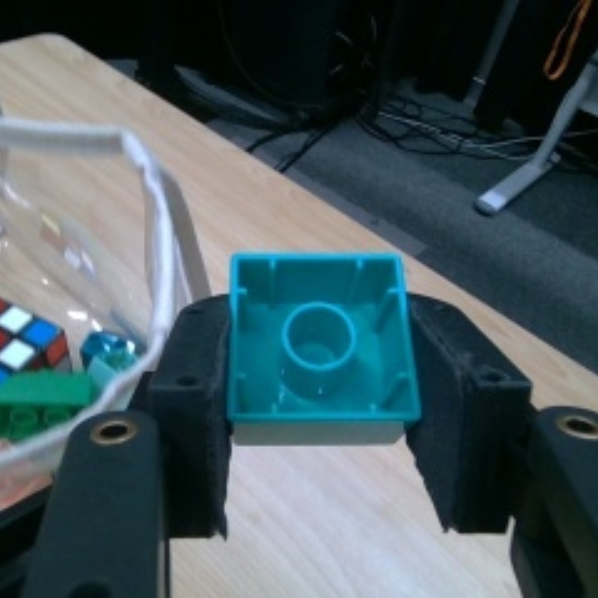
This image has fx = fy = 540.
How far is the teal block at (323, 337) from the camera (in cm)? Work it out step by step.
Actual span ≈ 3.5 cm
Edges: (323, 255), (323, 442)
Span in pixels = 442 − 255 = 187 px
Depth = focal length × actual span ÷ span in pixels = 540 × 3.5 ÷ 187 = 10.1 cm
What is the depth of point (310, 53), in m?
1.624
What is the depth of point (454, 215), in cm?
163.2
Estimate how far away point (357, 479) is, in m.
0.328
